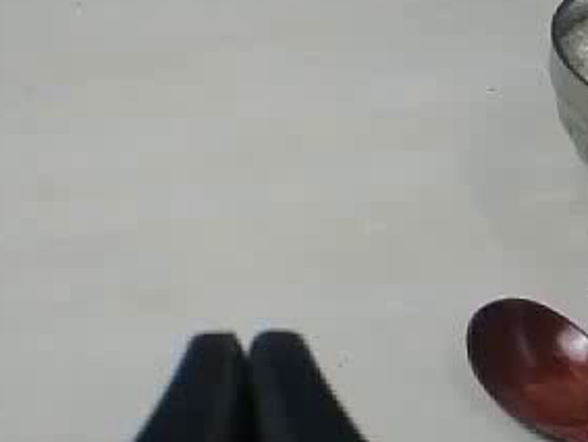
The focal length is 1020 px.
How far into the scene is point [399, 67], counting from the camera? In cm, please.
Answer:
50
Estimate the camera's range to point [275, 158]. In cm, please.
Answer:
44
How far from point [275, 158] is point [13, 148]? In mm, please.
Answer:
120
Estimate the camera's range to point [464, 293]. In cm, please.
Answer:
37
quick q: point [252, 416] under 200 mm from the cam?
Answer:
Yes
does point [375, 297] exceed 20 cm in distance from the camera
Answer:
Yes
